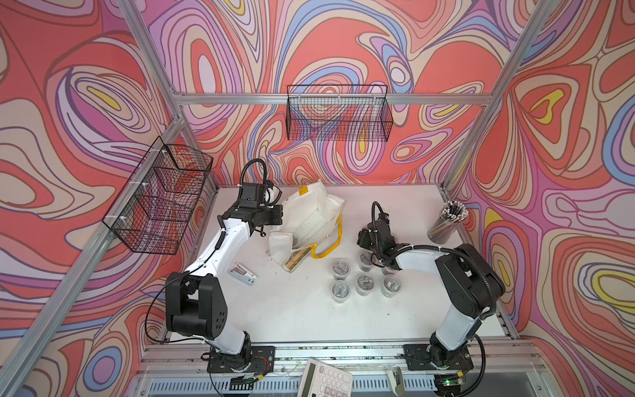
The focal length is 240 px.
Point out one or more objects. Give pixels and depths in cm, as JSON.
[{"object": "pencil holder with pencils", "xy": [443, 229], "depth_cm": 95.3}, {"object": "silver stapler", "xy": [241, 273], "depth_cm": 90.5}]
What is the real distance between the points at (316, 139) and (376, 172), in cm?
35.4
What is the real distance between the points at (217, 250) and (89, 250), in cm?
33.9
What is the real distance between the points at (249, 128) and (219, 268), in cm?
71.5
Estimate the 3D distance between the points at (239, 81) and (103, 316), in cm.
82.7
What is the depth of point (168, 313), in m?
0.445
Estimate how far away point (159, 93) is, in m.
0.850
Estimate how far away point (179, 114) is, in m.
0.928
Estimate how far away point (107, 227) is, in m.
0.597
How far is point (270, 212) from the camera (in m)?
0.760
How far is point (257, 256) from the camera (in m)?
0.973
